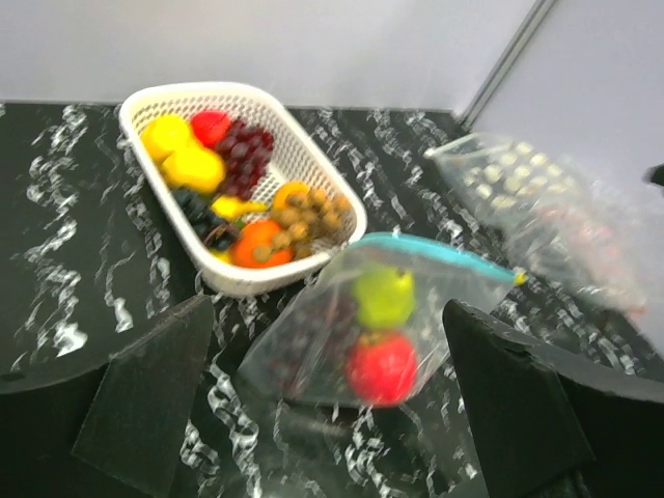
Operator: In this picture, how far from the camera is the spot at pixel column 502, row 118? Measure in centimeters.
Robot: Roughly 98 cm from the viewpoint.
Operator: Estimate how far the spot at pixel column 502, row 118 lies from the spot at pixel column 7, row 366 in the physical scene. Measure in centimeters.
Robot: I'd say 104 cm.
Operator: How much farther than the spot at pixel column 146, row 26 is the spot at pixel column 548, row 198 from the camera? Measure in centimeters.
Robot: My estimate is 13 cm.
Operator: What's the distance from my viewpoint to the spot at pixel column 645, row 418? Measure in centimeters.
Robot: About 5 cm from the camera.
